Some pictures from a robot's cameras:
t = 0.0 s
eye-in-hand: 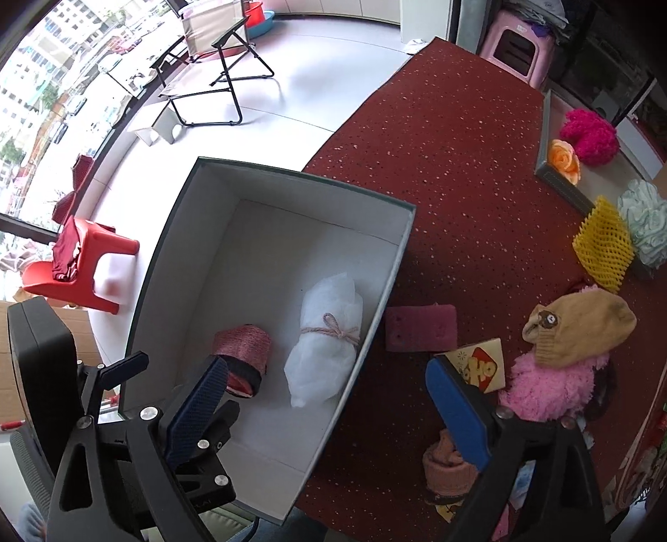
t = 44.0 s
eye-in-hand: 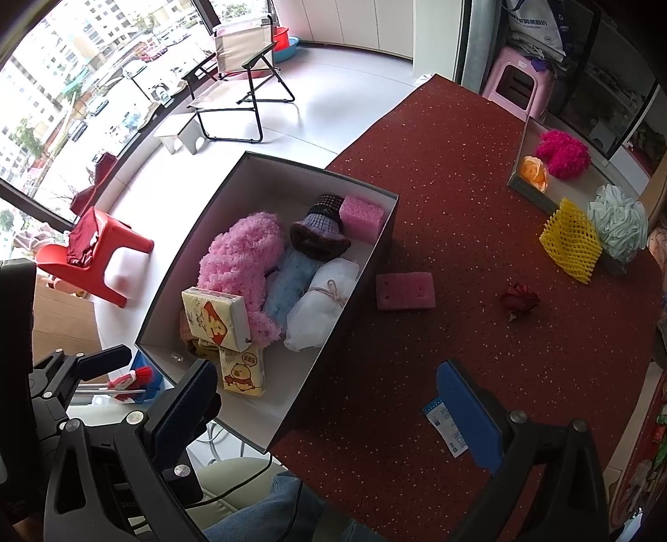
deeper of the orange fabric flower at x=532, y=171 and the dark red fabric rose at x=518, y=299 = the orange fabric flower
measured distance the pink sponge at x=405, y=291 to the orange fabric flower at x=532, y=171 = 28.6 cm
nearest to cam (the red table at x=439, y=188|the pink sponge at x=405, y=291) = the pink sponge
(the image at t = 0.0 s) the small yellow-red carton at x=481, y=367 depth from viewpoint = 19.9 cm
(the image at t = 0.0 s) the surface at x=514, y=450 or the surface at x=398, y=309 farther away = the surface at x=398, y=309
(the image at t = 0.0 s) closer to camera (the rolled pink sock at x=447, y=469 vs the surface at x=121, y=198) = the rolled pink sock at x=447, y=469
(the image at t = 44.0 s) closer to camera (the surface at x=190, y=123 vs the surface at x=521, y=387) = the surface at x=521, y=387
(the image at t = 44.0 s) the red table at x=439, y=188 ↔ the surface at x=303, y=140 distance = 95.7 cm
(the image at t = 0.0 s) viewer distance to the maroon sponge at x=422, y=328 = 21.9 cm
